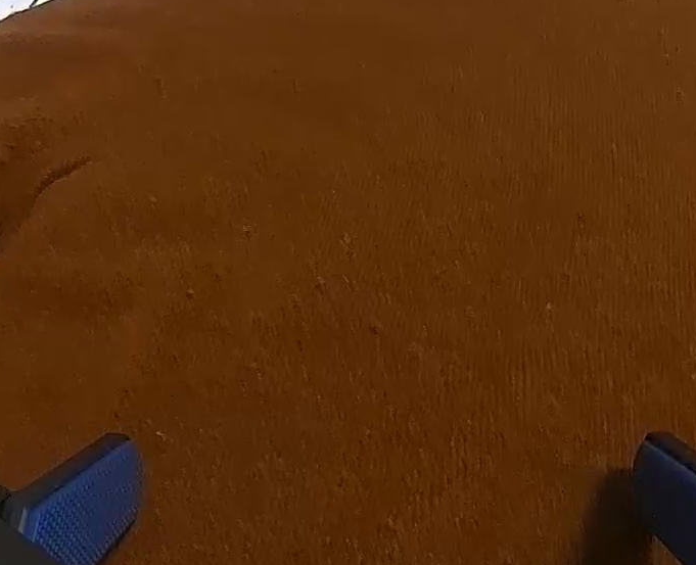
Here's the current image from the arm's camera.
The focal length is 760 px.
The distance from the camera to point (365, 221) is 0.207m.
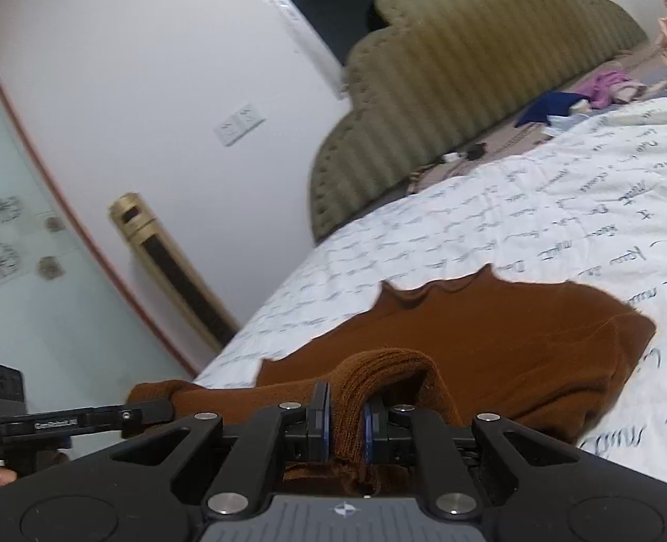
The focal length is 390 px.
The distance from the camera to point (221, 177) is 1.371m.
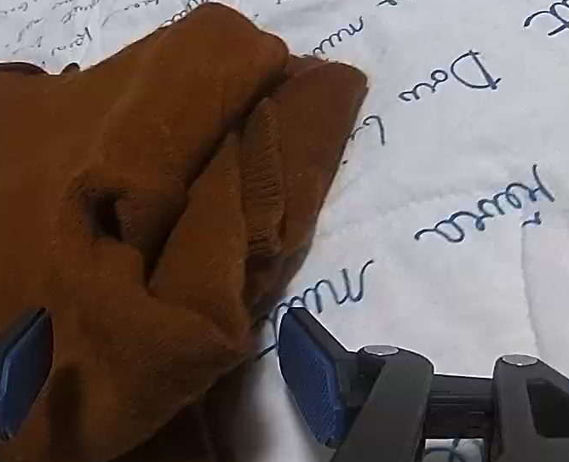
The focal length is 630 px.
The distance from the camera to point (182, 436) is 0.148m.
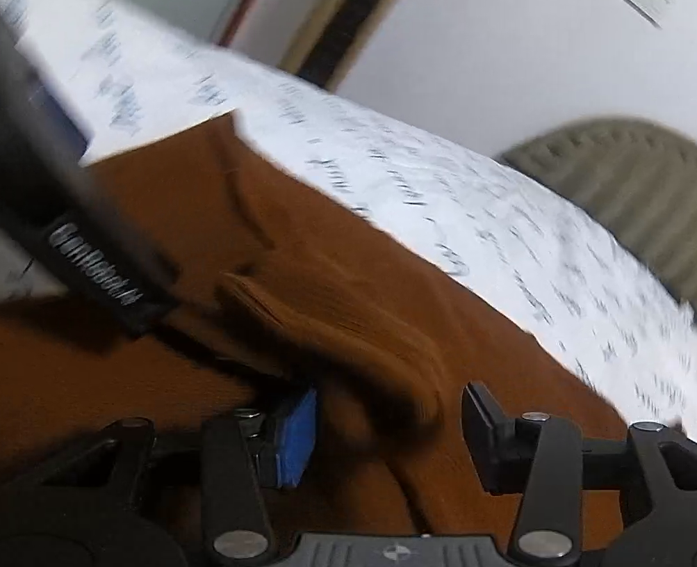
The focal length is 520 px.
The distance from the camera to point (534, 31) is 1.010m.
